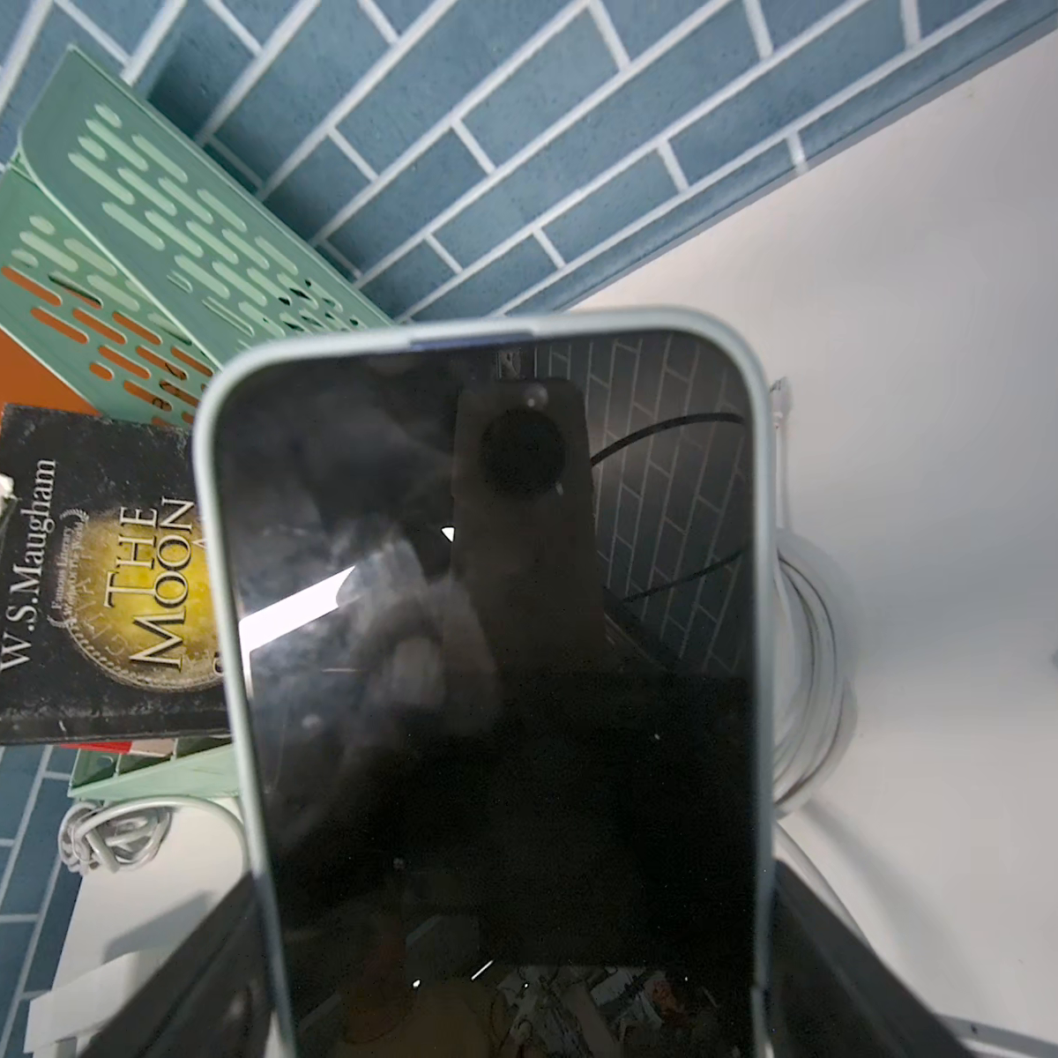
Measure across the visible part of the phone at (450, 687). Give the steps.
True size: about 7.2 cm
Edge pixels: (226, 692), (772, 682)
Size in pixels = sqrt((772 - 226)^2 + (692 - 682)^2) = 546 px
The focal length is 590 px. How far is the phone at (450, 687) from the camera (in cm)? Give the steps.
Depth = focal length * true size / size in pixels = 590 * 7.2 / 546 = 7.8 cm
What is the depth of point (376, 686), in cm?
7.8
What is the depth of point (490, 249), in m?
0.42
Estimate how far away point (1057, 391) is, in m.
0.23
